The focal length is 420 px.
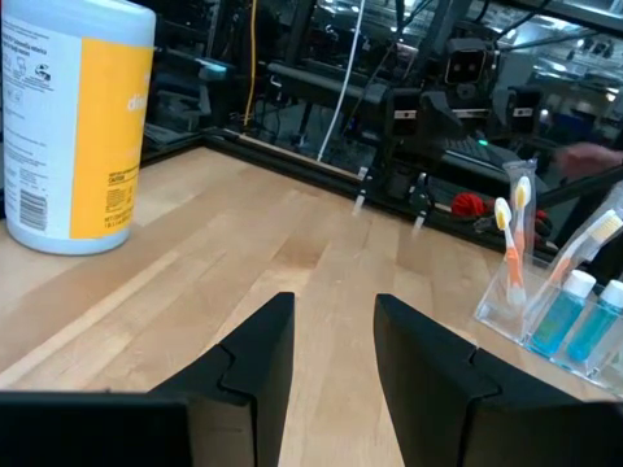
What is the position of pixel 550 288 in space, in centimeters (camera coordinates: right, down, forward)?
(24.9, 5.8, 44.5)

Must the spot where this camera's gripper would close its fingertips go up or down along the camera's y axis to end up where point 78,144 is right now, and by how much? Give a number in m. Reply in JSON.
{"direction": "up", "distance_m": 0.091}

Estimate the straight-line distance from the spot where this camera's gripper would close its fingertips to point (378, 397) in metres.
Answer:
0.245

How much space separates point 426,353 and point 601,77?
413.0 cm

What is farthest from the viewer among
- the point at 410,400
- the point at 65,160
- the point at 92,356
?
the point at 65,160

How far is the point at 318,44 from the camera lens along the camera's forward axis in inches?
46.89

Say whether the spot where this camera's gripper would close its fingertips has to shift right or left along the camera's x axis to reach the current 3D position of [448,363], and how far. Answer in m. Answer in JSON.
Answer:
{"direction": "right", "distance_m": 0.017}

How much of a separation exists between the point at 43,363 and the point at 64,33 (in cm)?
22.6

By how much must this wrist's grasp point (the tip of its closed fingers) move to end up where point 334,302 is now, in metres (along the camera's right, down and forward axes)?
(0.017, 0.050, 0.318)

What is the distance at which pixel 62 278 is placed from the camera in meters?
0.336

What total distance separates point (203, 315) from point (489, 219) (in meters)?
0.546

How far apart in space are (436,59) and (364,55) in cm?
51.6

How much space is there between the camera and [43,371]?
0.253m

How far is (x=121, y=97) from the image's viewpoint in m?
0.328

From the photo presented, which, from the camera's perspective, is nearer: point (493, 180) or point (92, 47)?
point (92, 47)

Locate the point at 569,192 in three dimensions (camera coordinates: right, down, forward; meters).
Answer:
(0.403, -0.064, 0.672)

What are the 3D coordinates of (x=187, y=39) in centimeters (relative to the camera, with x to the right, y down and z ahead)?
(-103.8, -162.0, 346.2)

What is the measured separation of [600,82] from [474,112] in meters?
3.608

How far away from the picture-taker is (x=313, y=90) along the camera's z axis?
1.104 metres

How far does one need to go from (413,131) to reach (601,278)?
0.424m

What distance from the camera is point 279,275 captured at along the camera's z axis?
443 millimetres

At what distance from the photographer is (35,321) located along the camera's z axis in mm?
287

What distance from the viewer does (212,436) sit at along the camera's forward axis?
0.038 meters

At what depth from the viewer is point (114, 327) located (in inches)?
12.03

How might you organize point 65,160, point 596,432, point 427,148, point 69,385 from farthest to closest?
point 427,148 > point 65,160 > point 69,385 > point 596,432

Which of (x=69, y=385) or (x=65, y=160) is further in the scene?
(x=65, y=160)

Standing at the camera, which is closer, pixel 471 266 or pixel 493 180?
pixel 471 266
